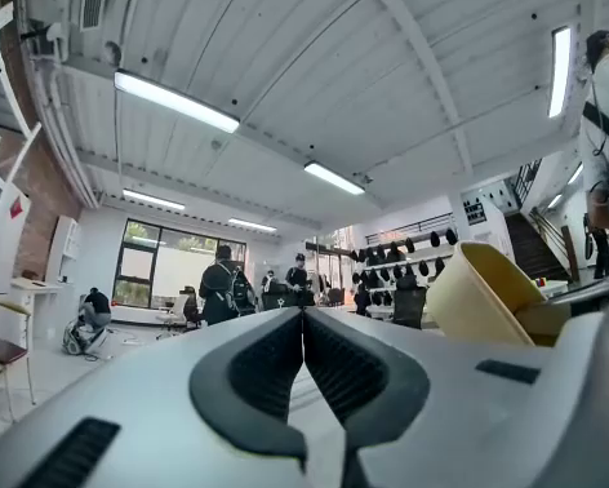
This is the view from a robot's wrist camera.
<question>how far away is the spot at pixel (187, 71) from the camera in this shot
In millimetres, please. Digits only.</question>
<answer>1251</answer>
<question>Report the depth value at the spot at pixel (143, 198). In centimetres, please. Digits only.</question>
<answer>295.6</answer>
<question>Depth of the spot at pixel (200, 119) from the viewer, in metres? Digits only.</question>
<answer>1.476</answer>
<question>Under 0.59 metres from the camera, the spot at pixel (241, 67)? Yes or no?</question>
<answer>no</answer>
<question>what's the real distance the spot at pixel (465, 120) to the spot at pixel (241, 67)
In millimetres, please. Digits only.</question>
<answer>2781</answer>
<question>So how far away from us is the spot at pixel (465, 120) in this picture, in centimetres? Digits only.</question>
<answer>181.9</answer>
